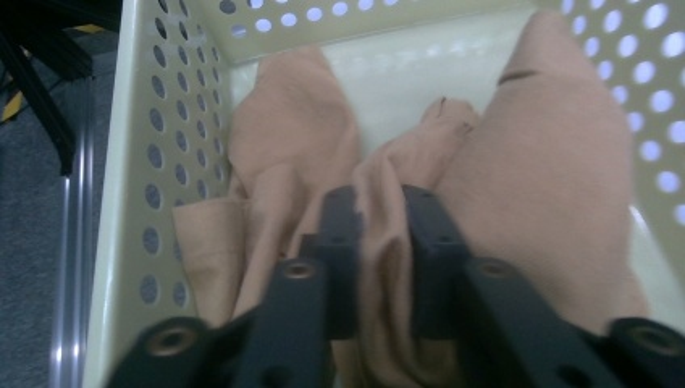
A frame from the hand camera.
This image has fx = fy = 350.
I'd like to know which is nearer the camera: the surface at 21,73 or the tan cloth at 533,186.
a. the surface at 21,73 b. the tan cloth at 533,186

b

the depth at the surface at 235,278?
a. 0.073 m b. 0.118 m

b

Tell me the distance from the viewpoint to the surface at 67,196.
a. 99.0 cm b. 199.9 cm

a

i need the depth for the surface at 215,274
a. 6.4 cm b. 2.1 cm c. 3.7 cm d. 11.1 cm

d

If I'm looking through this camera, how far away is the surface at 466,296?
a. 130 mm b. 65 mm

b

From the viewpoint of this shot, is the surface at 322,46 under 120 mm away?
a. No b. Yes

a

